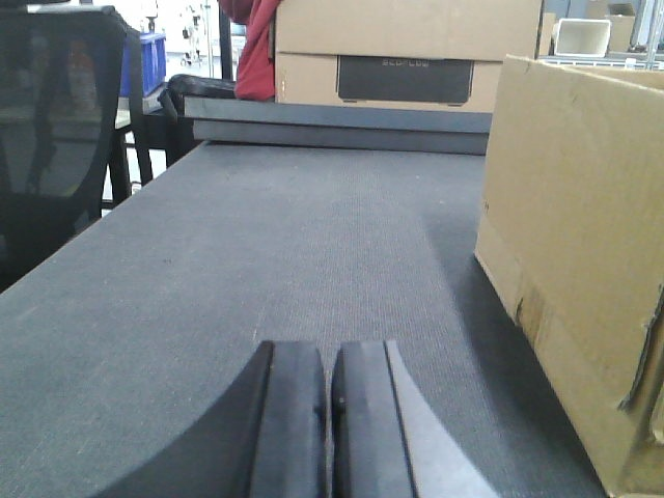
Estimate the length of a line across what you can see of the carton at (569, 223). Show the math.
Physical span ≈ 21.4 cm
Endpoints: (569, 66), (569, 416)
Apparent span = 416 - 66 = 350 px
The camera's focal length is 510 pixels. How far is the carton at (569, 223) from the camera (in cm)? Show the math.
Distance = focal length × physical span / apparent span = 510 × 21.4 / 350 = 31.2 cm
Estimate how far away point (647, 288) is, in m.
0.230
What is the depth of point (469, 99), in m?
0.944
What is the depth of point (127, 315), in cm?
41.7
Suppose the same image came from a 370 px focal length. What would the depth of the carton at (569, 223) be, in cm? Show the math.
Distance = focal length × physical span / apparent span = 370 × 21.4 / 350 = 22.6 cm
